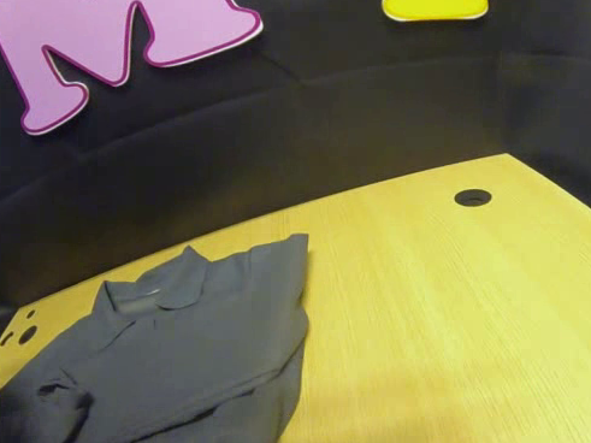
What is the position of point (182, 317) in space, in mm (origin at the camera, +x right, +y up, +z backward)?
(-149, -135, -473)

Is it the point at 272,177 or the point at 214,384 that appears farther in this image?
the point at 272,177

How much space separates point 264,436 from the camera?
0.248m

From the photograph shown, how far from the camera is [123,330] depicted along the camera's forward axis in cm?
48.5

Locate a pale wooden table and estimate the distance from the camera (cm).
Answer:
(545,340), 26.8 cm

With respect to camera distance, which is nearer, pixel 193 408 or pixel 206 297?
pixel 193 408

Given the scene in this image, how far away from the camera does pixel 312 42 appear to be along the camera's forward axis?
471 millimetres

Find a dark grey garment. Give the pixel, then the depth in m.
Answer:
(184,340), 0.426 m

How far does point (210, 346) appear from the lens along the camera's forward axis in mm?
396

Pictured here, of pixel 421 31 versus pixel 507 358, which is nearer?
pixel 507 358

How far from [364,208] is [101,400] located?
476 millimetres

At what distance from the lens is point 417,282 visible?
0.398 metres

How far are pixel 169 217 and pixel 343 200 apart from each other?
29.5cm

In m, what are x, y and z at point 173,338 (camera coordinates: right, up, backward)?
(-0.151, -0.155, -0.434)

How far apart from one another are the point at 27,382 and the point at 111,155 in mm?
417

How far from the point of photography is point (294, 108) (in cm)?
53.8

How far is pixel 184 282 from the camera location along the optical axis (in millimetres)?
551

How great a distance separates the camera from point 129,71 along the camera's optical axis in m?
0.449

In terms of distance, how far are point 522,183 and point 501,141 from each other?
13.3 centimetres
